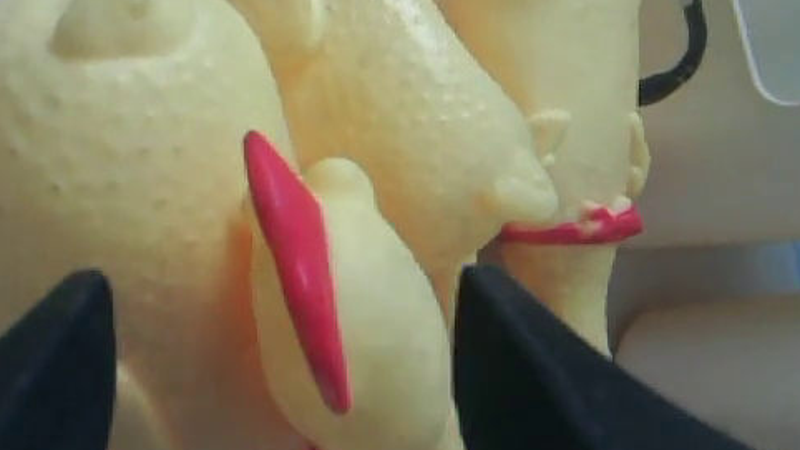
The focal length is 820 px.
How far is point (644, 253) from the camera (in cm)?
38.6
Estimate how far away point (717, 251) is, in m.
0.43
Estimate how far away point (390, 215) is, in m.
0.21
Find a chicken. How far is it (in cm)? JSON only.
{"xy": [382, 92], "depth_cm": 21.6}
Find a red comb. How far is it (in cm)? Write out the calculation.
Pixel: (286, 208)
Edges: (263, 136), (350, 396)
Size in the image = √((350 - 263)² + (396 - 136)²) = 274 px
Real size ≈ 4.5 cm
Depth = focal length · real size / size in the image = 820 · 4.5 / 274 = 13.5 cm
